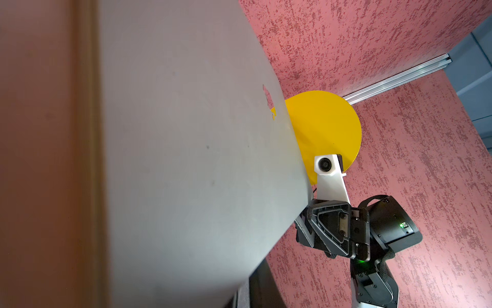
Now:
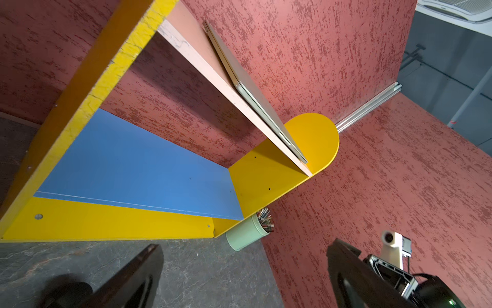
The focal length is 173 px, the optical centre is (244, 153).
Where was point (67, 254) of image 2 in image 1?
out of view
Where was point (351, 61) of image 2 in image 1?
[420, 14]
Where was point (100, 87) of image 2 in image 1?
out of view
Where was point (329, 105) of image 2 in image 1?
[353, 73]
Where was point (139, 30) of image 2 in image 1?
out of view
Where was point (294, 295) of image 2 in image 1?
hidden
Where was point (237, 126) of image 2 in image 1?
hidden
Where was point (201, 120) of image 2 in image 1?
hidden
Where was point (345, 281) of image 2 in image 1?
on the gripper
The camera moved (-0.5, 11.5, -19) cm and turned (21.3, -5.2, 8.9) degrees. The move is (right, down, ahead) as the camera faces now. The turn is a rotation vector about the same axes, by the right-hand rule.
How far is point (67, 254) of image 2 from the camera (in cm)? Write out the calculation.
In image 1: out of view, so can't triangulate
Depth ~ 31.4 cm
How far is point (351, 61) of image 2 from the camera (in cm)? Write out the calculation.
In image 1: (420, 14)
Lens distortion: small, but non-square pixels can throw off triangulation
Depth ~ 60.4 cm
